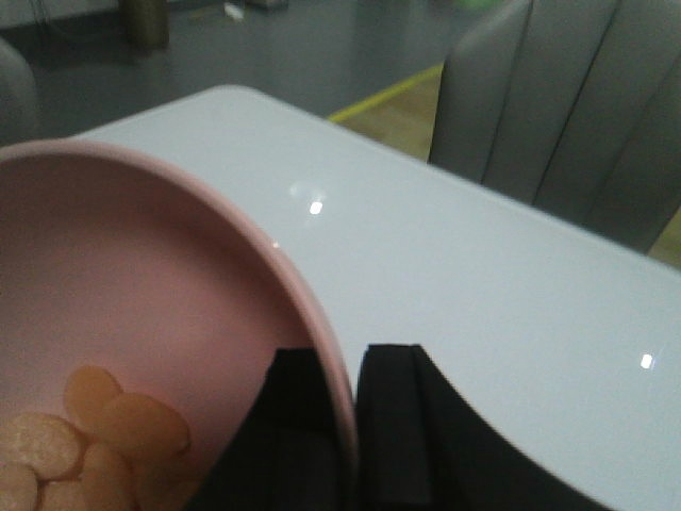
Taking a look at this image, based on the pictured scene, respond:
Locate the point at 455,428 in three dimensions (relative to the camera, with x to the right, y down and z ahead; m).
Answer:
(0.019, 0.029, 0.082)

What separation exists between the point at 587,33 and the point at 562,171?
0.25 m

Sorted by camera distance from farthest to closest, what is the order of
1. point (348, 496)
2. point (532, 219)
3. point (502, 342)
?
point (532, 219), point (502, 342), point (348, 496)

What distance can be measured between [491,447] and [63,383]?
0.12m

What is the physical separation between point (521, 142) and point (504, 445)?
1.05 m

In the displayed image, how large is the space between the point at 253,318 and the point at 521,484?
0.08m

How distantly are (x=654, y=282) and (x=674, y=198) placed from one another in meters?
0.40

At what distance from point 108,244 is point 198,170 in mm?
503

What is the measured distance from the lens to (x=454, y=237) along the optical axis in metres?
0.56

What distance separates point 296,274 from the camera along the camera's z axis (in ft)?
0.33

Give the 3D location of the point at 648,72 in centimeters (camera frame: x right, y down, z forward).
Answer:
(51.9, -28.3, 88.0)

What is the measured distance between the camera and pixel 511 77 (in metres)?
1.00

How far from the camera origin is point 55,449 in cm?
14.7

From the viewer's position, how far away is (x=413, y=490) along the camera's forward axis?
0.244 ft

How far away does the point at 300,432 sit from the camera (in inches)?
3.26

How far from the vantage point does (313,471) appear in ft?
0.25

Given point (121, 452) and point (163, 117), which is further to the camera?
point (163, 117)

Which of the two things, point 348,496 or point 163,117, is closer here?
point 348,496

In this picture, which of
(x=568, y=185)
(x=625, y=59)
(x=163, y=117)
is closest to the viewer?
(x=163, y=117)

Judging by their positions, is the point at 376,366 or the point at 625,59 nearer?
the point at 376,366

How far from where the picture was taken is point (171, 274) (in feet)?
0.47

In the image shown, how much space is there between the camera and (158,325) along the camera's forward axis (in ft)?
0.48

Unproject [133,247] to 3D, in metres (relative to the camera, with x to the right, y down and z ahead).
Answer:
(-0.054, 0.001, 0.139)
